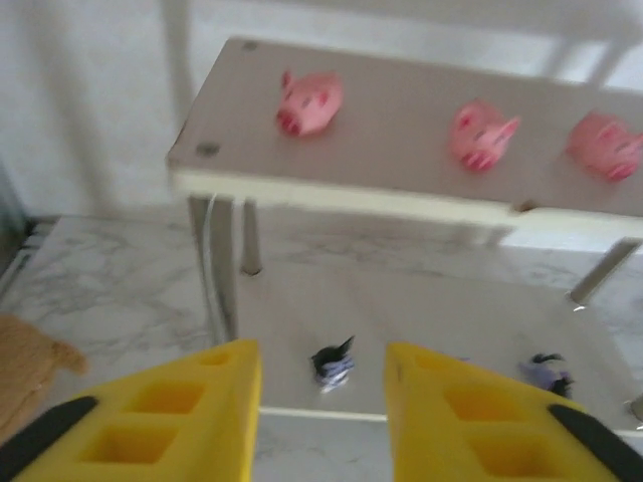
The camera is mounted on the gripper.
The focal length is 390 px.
Sideways, where's the pink pig toy at (x=313, y=97) compared to the fingertips (millimetres)? Use signs: + is left. +7
How far does the hand need to go straight ahead to be even with the purple figurine at (x=548, y=371) (millimetres)? 239
If I want the fingers aimed exactly at the purple figurine at (x=548, y=371), how do I shift them without going forward (millimetres)? Use signs: + is left and up. (-247, -266)
How far does the TCP still need to travel forward to reach the level of the pink pig toy at (x=313, y=97) (millimetres)? 161
Check whether the brown teddy bear sits less than 900 millimetres away from the jaw tips. (Y/N) Y
Camera frame question: should the TCP go up or down to point at the pink pig toy at (x=313, y=97)? up
